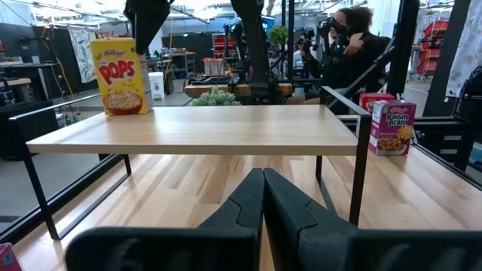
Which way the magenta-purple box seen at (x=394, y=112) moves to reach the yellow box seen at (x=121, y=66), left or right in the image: left.
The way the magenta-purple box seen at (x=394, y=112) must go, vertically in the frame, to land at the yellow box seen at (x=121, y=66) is up.
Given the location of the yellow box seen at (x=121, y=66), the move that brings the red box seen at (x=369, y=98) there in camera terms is 50.7 centimeters left, 0.5 centimeters up and 26.3 centimeters back.
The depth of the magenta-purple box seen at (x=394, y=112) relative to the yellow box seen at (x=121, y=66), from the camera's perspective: farther.
